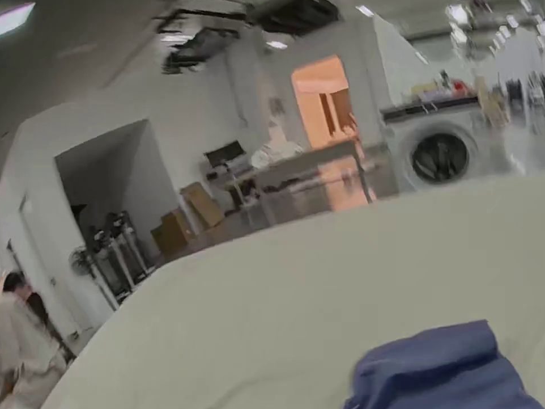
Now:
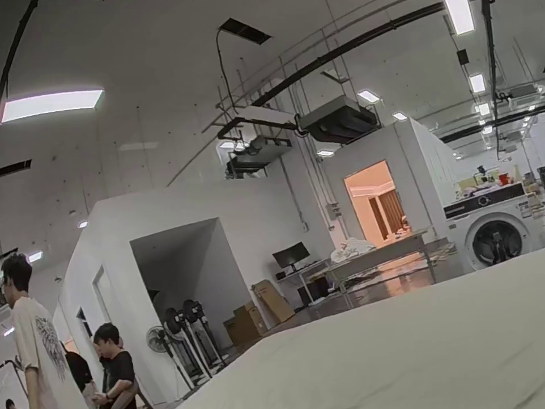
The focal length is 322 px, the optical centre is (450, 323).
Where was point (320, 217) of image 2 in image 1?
[261, 114]
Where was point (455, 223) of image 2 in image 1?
[393, 129]
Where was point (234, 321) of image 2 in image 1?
[162, 229]
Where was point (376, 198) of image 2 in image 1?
[327, 95]
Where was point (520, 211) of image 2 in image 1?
[472, 125]
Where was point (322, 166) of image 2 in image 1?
[269, 59]
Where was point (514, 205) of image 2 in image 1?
[466, 117]
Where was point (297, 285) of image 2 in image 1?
[229, 185]
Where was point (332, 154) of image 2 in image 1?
[282, 46]
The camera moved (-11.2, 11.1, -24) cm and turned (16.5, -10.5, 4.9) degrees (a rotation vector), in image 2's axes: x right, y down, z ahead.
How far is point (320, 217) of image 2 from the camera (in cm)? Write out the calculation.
Same point in image 1: (261, 114)
Lens distortion: too large to triangulate
Depth ≈ 647.4 cm
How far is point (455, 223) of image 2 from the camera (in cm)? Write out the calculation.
Same point in image 1: (393, 129)
Lens distortion: too large to triangulate
Depth ≈ 218.4 cm
